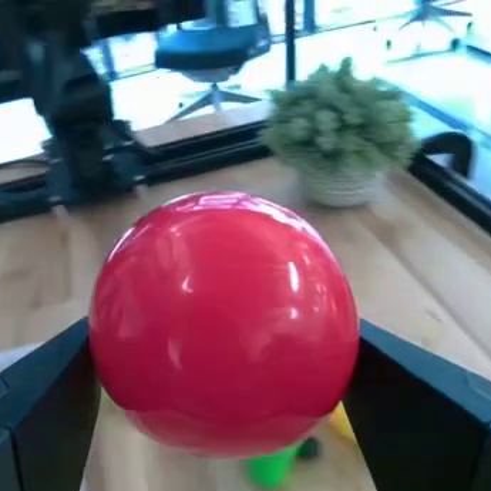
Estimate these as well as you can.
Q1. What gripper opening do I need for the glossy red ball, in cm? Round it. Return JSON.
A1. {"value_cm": 5}

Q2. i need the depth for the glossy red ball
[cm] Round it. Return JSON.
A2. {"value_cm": 8}

